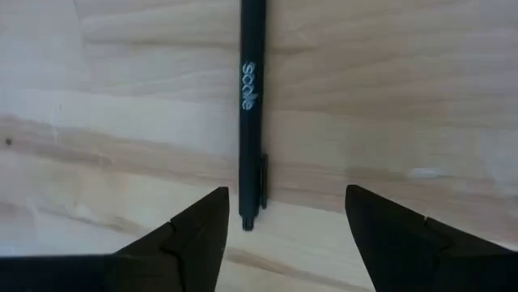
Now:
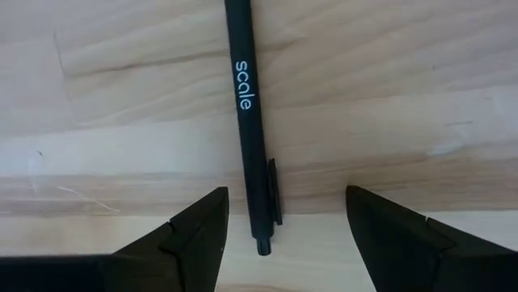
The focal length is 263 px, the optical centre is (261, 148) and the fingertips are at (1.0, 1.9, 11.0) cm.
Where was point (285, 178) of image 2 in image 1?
[275, 172]
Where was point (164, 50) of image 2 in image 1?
[179, 33]
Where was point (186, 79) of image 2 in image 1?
[197, 66]
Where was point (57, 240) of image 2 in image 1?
[75, 185]
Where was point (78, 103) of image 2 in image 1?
[95, 68]
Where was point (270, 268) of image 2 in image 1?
[253, 242]
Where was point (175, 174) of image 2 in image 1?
[177, 147]
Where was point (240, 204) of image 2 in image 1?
[231, 184]
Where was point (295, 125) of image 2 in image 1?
[291, 127]
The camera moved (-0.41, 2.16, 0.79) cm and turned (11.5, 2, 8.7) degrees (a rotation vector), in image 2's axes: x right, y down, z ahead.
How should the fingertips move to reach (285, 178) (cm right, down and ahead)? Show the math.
In image 1: (275, 172)
Lens distortion: small
With the camera's turn undone = (275, 172) rotated by (-11.5, -2, -8.7) degrees = (274, 225)
Shift in y = 225 - 178 = 47 px
Pixels from centre = 225 - 148 = 77 px
Depth = (focal length * move down - pixels from centre * move ahead) / shift = (263 * 2.16 - 77 * 0.79) / 47 = (568.08 - 60.83) / 47 = 507.25 / 47 = 10.8 cm
Right of the camera = (x - centre x) * depth / focal length = (285 - 261) * 10.8 / 263 = 1.0 cm
Down from the camera = (y - centre y) * depth / focal length = (178 - 148) * 10.8 / 263 = 1.2 cm
Offset = (right, down, depth) - fingertips = (1.0, 1.2, 10.8) - (1.0, 1.9, 11.0) = (0.0, -0.7, -0.2) cm
Between the fingers? yes
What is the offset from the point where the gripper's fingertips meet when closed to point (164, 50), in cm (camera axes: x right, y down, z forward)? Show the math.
In image 1: (179, 33)
Lens distortion: small
With the camera's turn undone = (179, 33) rotated by (-11.5, -2, -8.7) degrees = (162, 104)
Shift in y = 104 - 50 = 54 px
Pixels from centre = 104 - 148 = -44 px
Depth = (focal length * move down - pixels from centre * move ahead) / shift = (263 * 2.16 - (-44) * 0.79) / 54 = (568.08 - (-34.76)) / 54 = 602.84 / 54 = 11.2 cm
Right of the camera = (x - centre x) * depth / focal length = (164 - 261) * 11.2 / 263 = -4.1 cm
Down from the camera = (y - centre y) * depth / focal length = (50 - 148) * 11.2 / 263 = -4.2 cm
Offset = (right, down, depth) - fingertips = (-4.1, -4.2, 11.2) - (1.0, 1.9, 11.0) = (-5.1, -6.1, 0.2) cm
Between the fingers? no
